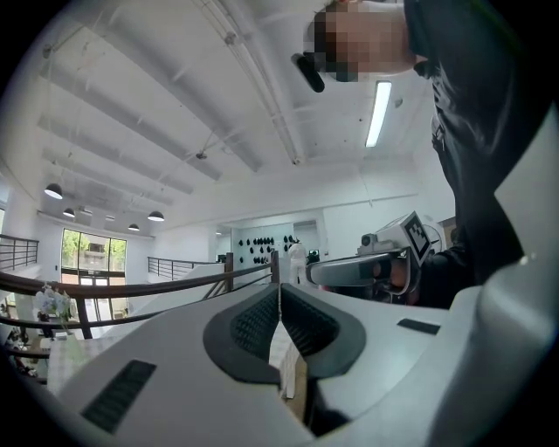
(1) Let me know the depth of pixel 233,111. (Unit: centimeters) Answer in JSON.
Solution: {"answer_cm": 196.6}
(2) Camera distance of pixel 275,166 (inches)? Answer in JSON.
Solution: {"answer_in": 138.8}
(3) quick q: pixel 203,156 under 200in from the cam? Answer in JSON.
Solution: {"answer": true}
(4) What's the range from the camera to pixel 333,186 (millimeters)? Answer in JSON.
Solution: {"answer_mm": 2876}
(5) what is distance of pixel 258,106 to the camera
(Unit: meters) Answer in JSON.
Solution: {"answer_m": 1.917}
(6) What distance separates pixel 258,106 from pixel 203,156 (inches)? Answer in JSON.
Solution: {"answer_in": 52.3}
